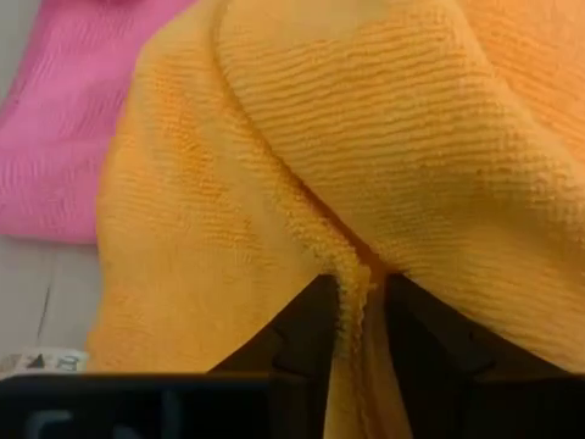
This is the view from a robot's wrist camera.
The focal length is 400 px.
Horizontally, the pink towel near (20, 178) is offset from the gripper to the left.
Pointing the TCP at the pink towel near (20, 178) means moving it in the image up.
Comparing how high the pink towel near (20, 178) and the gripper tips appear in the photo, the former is higher.
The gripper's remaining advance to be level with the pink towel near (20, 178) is 30mm.
